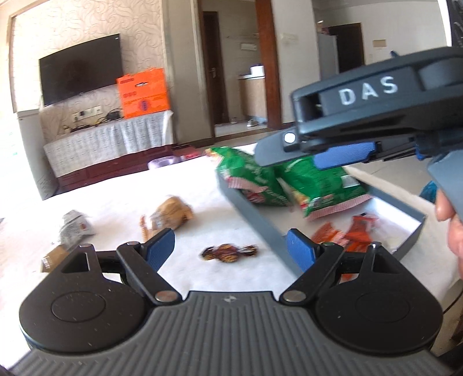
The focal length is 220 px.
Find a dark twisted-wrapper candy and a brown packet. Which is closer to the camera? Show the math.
Dark twisted-wrapper candy: at (229, 253), depth ≈ 23.0 cm
Brown packet: at (53, 256), depth ≈ 19.7 cm
Depths: 19.7 < 23.0
Closer to the camera: brown packet
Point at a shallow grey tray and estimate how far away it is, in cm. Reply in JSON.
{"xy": [255, 214], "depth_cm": 25.3}
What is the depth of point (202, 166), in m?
0.521
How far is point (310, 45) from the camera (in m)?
2.541
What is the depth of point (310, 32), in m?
2.457
